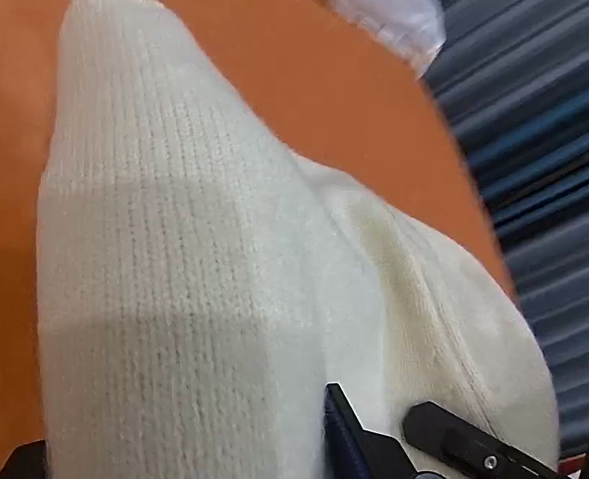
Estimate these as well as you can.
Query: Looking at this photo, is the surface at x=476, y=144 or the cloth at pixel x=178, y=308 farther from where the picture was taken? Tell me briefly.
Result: The more distant is the surface at x=476, y=144.
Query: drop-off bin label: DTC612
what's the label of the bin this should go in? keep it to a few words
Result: DTC612
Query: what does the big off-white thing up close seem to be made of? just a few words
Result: soft knitted fabric
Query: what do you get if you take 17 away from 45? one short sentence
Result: you get 28.
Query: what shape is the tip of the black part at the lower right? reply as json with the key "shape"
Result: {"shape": "rounded"}
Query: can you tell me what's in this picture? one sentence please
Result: a close-up of off-white knitted fabric over an orange surface, with black gripper parts along the bottom and a grey ridged surface off to the right.
